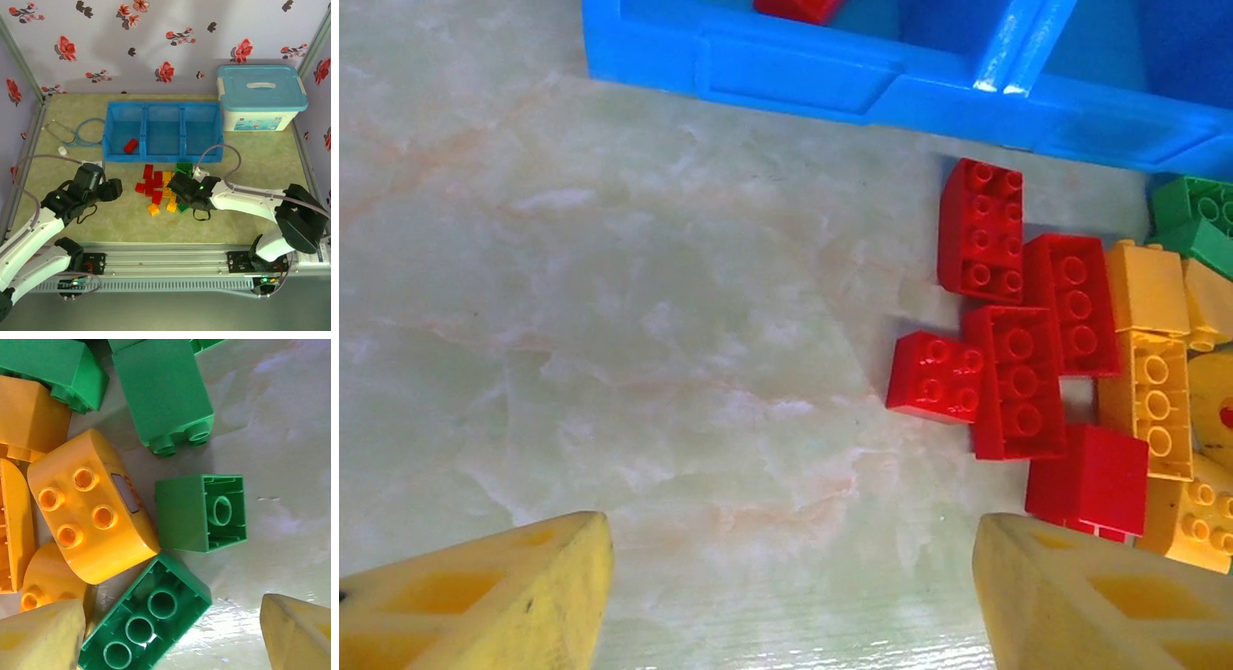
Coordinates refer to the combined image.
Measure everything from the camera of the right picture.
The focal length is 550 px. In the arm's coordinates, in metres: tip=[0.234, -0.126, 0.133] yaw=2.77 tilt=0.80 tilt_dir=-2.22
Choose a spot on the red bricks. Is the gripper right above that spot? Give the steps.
Red bricks: at (1017, 343)
Spot straight below the gripper: (705, 486)
Gap right in the picture ≈ 0.127 m
Gap up in the picture ≈ 0.061 m
Picture right, in the arm's axes = (cos(yaw), sin(yaw)) = (cos(2.77), sin(2.77)) = (-0.932, 0.363)
Picture up, in the arm's axes = (-sin(yaw), cos(yaw)) = (-0.363, -0.932)
Move = gap right · picture right + gap up · picture up = 0.127 · (-0.932, 0.363) + 0.061 · (-0.363, -0.932) = (-0.141, -0.011) m
Target = tip + move = (0.234, -0.126) + (-0.141, -0.011) = (0.093, -0.137) m
Length of the move = √((-0.141)² + (-0.011)²) = 0.141 m
Lined up (within 0.02 m)? 0.141 ≥ 0.02, so no
